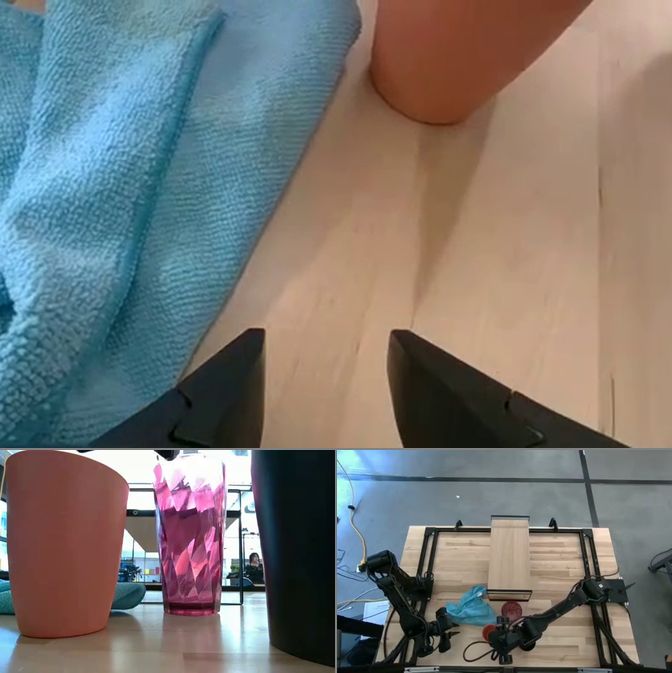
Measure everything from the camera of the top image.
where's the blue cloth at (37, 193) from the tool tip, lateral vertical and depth Looks like 8.3 cm left, 2.9 cm up and 3.9 cm forward.
